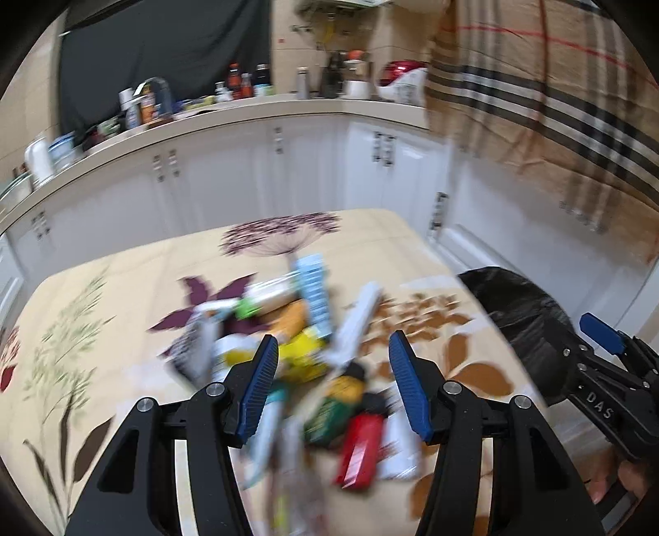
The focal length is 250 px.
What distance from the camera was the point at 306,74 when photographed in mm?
1103

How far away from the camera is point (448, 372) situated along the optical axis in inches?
7.15

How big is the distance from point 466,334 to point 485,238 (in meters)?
0.441

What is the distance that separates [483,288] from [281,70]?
1.540 metres

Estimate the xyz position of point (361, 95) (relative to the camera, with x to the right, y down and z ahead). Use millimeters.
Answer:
(140, -895, 1015)

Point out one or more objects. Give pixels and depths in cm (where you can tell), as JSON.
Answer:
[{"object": "green packet", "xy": [334, 404], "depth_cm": 14.8}, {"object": "red packet", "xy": [361, 450], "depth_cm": 12.4}, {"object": "floral tablecloth", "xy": [102, 330]}, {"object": "checked beige cloth", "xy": [556, 103]}, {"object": "yellow packet", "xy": [302, 355], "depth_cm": 17.7}, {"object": "bin", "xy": [523, 313], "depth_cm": 37.6}]

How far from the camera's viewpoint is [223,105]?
1.110 metres

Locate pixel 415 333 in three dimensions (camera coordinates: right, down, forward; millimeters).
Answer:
(74, 51, 214)

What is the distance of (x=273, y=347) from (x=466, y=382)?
0.161 meters

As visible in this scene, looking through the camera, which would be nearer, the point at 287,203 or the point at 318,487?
the point at 318,487

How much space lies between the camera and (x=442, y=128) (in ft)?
1.578

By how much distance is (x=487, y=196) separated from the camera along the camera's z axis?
19.58 inches

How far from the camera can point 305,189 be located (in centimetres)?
111.8

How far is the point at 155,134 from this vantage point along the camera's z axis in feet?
2.163

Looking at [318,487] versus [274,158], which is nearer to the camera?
[318,487]

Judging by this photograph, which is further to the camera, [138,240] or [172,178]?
[138,240]

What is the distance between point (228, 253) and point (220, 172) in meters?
0.784

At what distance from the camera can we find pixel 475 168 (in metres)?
0.501
